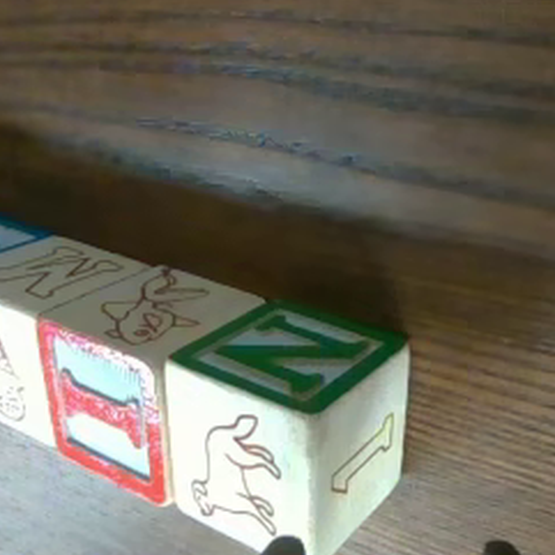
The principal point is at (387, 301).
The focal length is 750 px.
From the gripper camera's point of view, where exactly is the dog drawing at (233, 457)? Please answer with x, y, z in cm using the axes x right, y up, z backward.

(-2.4, -2.4, -11.8)

